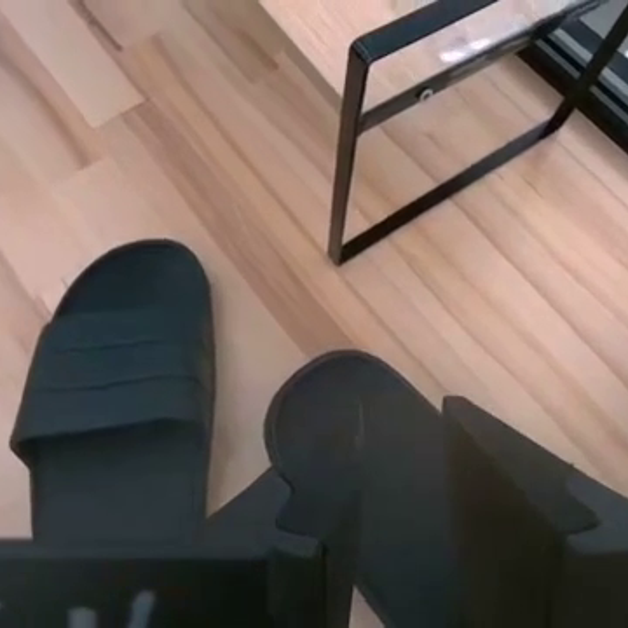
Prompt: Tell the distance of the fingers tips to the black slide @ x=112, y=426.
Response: ~19.6 cm

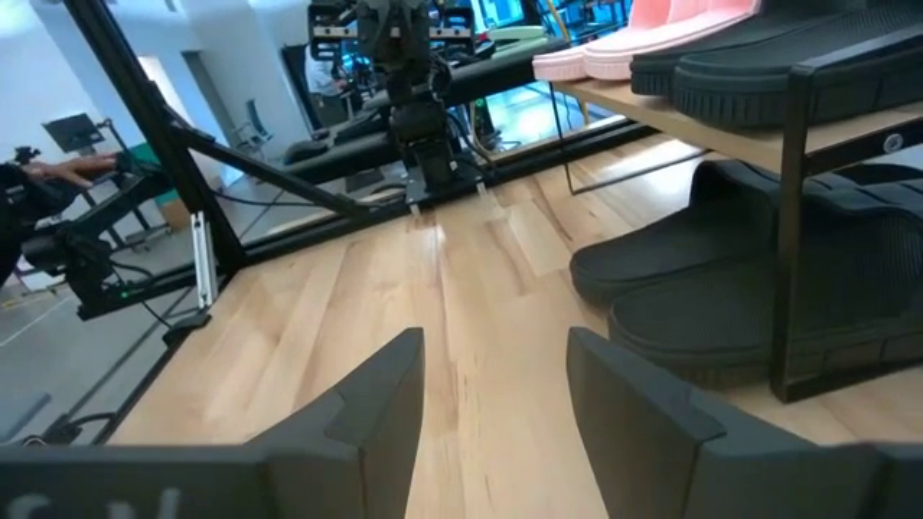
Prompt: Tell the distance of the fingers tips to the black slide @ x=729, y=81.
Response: ~17.2 cm

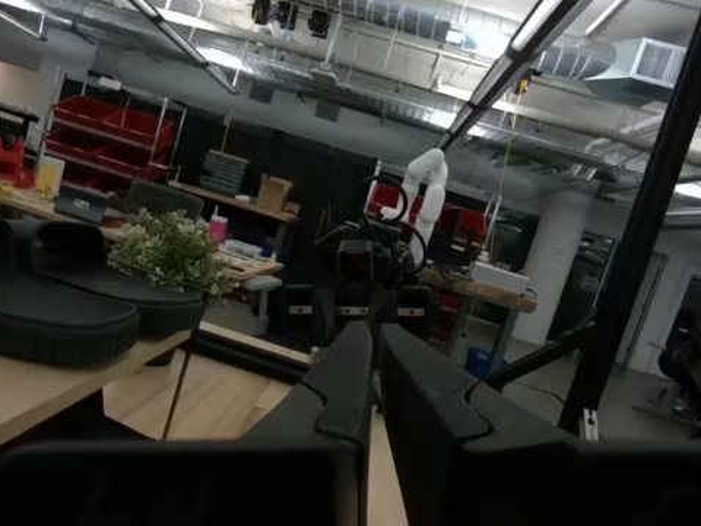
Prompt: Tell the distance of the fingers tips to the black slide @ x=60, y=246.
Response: ~38.0 cm

